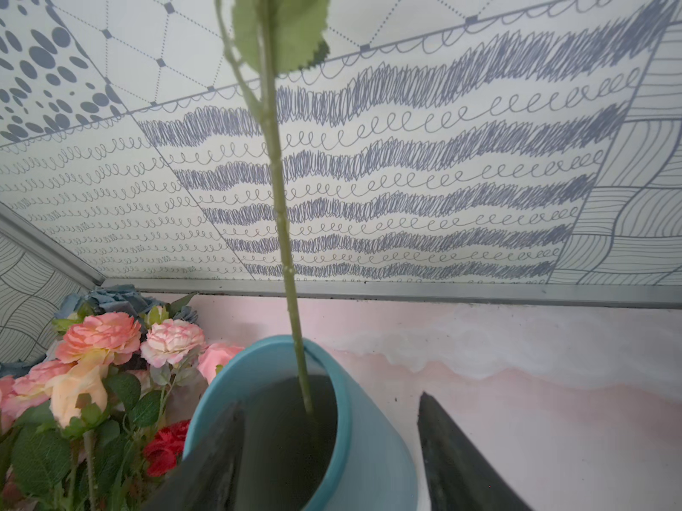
The surface at x=340, y=430 is how far from the surface at x=288, y=127?
23.2 centimeters
How far from the camera would you say the surface at x=21, y=366 is?
36.7 centimeters
Determine whether the surface at x=340, y=430 is positioned farther from the camera than the surface at x=288, y=127. (yes/no)
No
What's the distance to the surface at x=300, y=370 from the camera position?
12.9 centimeters
Looking at this photo, what's the depth of the surface at x=561, y=332?
30.9 centimeters
